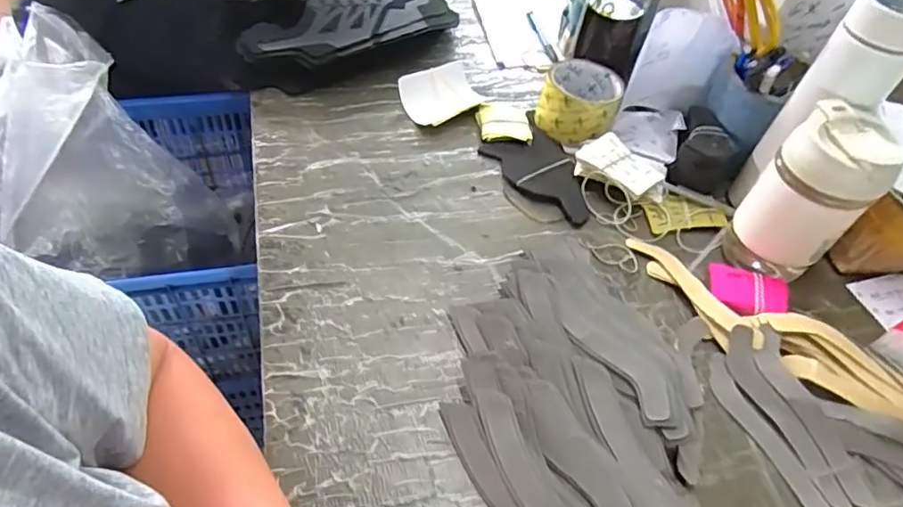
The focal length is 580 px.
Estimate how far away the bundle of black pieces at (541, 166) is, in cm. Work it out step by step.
Endpoints: (483, 139), (580, 228)
Real span: about 14.7 cm
Apparent span = sqrt((580 - 483)^2 + (228 - 139)^2) = 132 px
Depth = focal length * real span / apparent span = 580 * 14.7 / 132 = 64.6 cm
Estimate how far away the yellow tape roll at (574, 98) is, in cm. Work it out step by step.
Endpoints: (593, 62), (563, 147)
Real span: about 10.6 cm
Apparent span = sqrt((593 - 563)^2 + (147 - 62)^2) = 90 px
Depth = focal length * real span / apparent span = 580 * 10.6 / 90 = 68.3 cm
